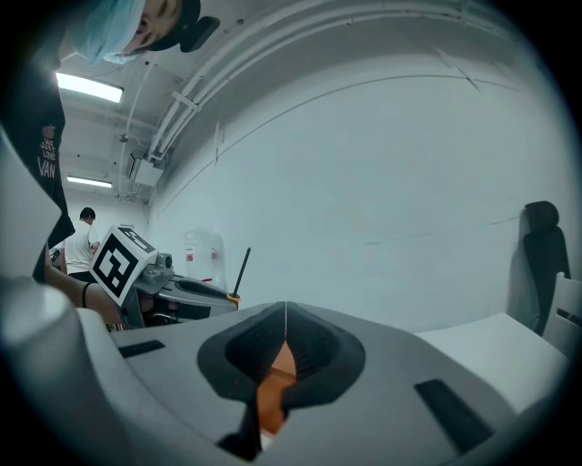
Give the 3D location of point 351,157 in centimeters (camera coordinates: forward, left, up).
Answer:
(65.7, -33.1, 41.1)

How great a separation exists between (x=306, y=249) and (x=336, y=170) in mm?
469

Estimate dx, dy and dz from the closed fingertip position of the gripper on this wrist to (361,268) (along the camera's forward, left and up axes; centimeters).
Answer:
(50.6, -35.1, -12.3)

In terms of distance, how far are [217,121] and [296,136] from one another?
1.270 metres

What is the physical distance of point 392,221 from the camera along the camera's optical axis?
0.557 meters

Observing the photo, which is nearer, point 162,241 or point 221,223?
point 221,223

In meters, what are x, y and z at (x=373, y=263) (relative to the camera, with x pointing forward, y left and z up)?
(0.589, -0.393, -0.147)

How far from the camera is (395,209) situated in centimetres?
55.2

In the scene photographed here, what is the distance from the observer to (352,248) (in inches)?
25.20

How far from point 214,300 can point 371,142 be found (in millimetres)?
910

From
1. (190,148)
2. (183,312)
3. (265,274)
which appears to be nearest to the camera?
(183,312)

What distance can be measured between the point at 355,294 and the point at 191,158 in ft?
8.117

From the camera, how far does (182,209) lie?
159.5cm

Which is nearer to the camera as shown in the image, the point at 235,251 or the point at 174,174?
the point at 235,251

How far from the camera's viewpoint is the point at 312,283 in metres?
0.723

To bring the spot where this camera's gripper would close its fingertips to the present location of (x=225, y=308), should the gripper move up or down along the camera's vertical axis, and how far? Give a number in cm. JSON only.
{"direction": "down", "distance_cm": 4.9}

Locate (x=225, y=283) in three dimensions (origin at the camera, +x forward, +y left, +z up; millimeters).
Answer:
(1059, 542, -428)

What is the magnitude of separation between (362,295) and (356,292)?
0.113 ft

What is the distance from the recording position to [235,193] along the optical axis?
3.449ft

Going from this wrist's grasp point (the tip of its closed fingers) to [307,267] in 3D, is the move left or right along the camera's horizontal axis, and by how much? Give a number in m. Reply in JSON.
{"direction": "right", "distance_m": 0.102}

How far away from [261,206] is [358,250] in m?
0.661

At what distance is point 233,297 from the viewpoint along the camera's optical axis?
180mm

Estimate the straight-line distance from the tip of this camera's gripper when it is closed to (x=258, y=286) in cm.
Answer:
87.3

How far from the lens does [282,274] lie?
81.3 centimetres

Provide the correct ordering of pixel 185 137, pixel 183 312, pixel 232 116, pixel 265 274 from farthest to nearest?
pixel 185 137
pixel 232 116
pixel 265 274
pixel 183 312

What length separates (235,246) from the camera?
1014 mm

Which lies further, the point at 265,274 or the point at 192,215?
the point at 192,215
